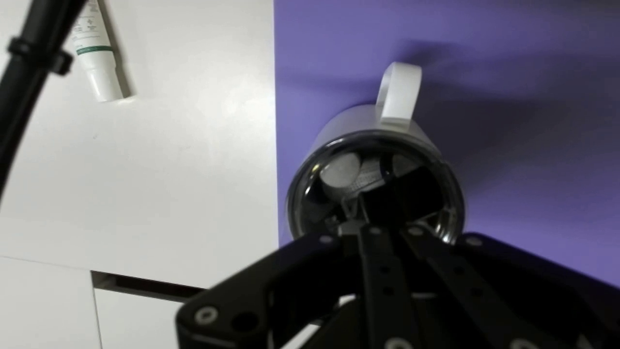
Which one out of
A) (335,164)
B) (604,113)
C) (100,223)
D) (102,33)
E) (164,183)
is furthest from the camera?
(100,223)

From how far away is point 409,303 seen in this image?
8.4 cm

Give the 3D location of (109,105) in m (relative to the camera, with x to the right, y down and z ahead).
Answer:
(-0.160, -0.056, 0.281)

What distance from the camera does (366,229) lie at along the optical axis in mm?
127

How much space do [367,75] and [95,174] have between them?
24.0 cm

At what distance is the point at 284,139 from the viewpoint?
26.5cm

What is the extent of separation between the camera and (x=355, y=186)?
175 mm

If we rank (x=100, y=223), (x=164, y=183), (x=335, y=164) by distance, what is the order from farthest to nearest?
(x=100, y=223)
(x=164, y=183)
(x=335, y=164)

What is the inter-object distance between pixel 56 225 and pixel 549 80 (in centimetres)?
41.3

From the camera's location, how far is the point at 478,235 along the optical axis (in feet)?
0.404

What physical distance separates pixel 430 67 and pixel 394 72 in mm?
81

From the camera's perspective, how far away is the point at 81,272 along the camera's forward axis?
340 millimetres

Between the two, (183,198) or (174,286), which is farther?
(174,286)

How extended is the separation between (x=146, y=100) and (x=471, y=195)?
255mm

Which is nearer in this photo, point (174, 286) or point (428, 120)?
point (428, 120)

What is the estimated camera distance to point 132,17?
0.842ft

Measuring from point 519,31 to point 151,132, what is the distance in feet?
0.885

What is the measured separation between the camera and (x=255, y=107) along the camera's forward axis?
0.868 ft

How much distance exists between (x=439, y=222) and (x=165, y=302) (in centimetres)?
27.9

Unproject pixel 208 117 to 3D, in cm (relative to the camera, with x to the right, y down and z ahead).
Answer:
(-8.0, -4.5, 27.2)

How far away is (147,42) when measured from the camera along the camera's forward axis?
0.855 ft

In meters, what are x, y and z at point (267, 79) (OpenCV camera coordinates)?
(-0.033, -0.070, 0.257)

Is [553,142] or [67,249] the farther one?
[67,249]
